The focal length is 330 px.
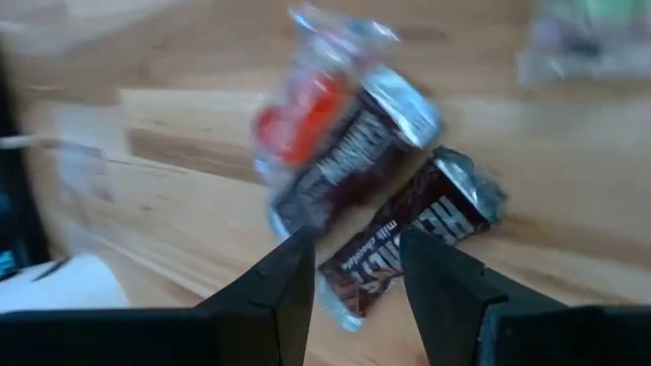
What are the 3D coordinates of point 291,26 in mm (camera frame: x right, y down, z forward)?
(-16, -62, 130)

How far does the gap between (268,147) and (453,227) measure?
8.3 centimetres

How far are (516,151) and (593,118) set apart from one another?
0.79 inches

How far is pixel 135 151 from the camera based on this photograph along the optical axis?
0.219 metres

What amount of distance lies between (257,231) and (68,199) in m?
0.248

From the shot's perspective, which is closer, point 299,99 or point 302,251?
point 302,251

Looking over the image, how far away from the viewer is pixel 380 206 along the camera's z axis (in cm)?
12.2

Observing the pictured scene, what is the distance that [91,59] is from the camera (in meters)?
0.221

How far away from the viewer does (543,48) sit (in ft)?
0.291

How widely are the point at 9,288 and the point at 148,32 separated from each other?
22.8 centimetres

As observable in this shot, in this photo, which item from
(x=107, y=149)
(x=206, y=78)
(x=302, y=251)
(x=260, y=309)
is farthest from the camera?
(x=107, y=149)

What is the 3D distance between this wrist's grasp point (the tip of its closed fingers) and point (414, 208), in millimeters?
20

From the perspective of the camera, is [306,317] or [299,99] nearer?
[306,317]

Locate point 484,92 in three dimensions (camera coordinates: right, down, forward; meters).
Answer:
(0.046, -0.027, 0.099)

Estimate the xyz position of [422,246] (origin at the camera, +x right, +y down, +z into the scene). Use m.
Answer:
(0.024, 0.017, 0.088)

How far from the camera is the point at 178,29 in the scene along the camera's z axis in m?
0.166

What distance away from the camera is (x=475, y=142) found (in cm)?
10.4

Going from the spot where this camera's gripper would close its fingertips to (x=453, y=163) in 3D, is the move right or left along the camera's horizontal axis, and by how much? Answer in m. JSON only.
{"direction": "right", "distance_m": 0.028}

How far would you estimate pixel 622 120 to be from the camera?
8.4 centimetres

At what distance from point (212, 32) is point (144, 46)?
0.059 meters

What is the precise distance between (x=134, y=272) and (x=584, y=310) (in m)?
0.302

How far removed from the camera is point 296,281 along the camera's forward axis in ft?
0.234

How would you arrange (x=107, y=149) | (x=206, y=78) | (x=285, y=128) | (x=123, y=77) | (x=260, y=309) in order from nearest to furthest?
(x=260, y=309), (x=285, y=128), (x=206, y=78), (x=123, y=77), (x=107, y=149)

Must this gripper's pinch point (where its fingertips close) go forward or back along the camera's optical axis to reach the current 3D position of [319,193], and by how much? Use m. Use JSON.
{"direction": "forward", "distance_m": 0.021}

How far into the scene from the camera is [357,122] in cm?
11.5

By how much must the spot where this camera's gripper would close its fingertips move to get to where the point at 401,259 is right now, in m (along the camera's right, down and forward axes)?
(0.012, 0.006, -0.003)

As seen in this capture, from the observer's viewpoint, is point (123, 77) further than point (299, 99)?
Yes
